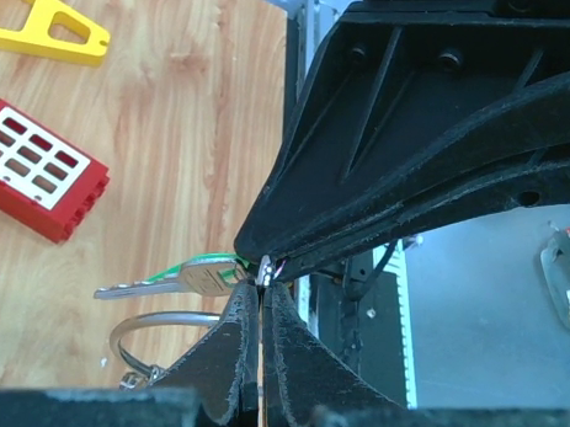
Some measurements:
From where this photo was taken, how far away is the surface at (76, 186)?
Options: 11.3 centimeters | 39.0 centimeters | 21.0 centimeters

39.0 centimeters

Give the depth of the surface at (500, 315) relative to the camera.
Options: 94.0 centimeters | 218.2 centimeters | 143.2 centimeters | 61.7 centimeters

61.7 centimeters

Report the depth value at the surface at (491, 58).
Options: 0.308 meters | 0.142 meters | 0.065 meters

0.142 meters

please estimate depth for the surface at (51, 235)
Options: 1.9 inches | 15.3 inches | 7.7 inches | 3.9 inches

15.3 inches

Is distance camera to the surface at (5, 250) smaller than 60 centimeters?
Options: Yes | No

Yes

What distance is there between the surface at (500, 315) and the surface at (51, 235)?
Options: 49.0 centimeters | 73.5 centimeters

49.0 centimeters

